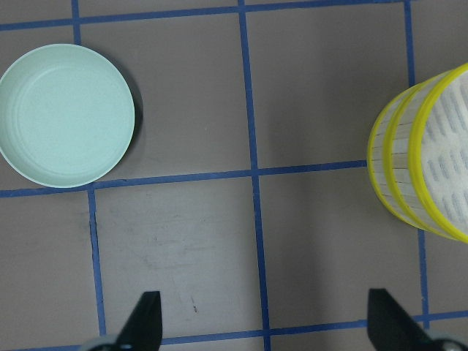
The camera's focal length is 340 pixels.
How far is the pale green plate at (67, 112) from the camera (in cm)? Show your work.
True size ≈ 19.7 cm
Edge pixels: (67, 44), (67, 186)
Size in the image = 186 - 44 = 142 px
Distance = focal length × true size / size in the image = 340 × 19.7 / 142 = 47.2 cm
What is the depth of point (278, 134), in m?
0.498
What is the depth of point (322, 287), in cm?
50.3
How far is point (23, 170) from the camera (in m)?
0.472
